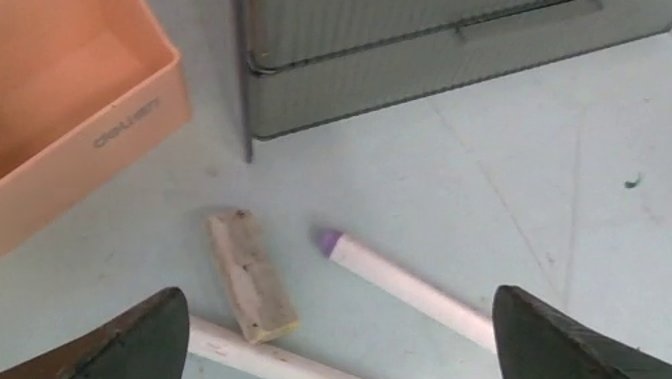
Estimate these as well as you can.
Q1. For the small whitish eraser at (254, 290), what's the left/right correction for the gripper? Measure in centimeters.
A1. Looks like 3.5 centimeters to the left.

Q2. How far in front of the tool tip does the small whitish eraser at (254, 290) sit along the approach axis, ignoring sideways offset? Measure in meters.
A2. That'd be 0.047 meters.

